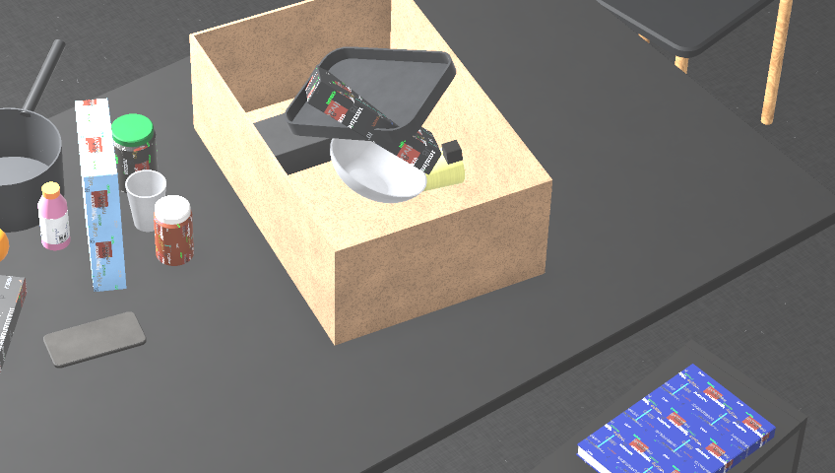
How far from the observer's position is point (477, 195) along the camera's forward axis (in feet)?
14.81

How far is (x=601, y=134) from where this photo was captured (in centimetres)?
464.3

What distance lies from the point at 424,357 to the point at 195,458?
1.421 feet

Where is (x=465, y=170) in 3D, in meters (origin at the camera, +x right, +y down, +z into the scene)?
(0.086, -0.117, 4.559)

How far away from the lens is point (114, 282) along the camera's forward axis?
169.87 inches

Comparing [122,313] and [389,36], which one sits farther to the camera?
[389,36]

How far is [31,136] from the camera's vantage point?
4.51 metres

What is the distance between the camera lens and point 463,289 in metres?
4.31

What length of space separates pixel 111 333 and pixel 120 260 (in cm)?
12.7

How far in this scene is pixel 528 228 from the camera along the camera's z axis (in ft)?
14.05

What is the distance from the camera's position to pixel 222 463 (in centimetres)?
405.8

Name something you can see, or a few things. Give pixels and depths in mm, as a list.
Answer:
- phone [95,339]: 4233 mm
- box [100,194]: 4169 mm

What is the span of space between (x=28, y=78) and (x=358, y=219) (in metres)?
1.80

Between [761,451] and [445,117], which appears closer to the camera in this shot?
[761,451]

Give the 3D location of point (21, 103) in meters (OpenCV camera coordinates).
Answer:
(-0.929, -0.310, 5.961)

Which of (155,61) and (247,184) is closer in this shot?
(247,184)

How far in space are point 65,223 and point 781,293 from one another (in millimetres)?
1862

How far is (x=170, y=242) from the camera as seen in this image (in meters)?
4.33
